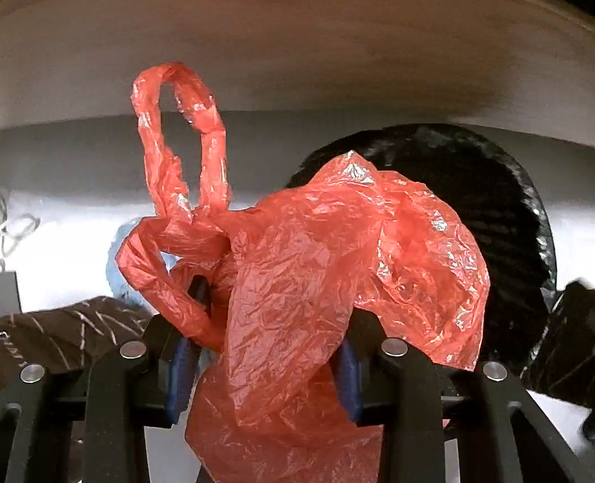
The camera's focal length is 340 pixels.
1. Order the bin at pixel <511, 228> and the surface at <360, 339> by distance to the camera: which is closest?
The surface at <360, 339>.
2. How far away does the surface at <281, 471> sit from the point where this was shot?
Close to 8.8 cm.
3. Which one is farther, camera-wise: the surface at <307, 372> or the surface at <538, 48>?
the surface at <538, 48>
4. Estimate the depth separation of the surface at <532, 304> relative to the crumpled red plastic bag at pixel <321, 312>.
That's about 19.3 cm.
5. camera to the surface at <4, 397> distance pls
Estimated at 4.9 cm.
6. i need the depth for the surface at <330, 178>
Approximately 10.0 cm.
